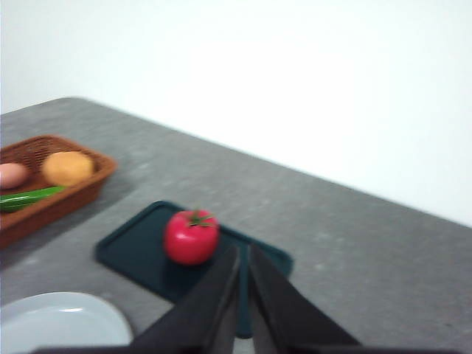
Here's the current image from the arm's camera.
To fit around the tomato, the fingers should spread 74 mm.
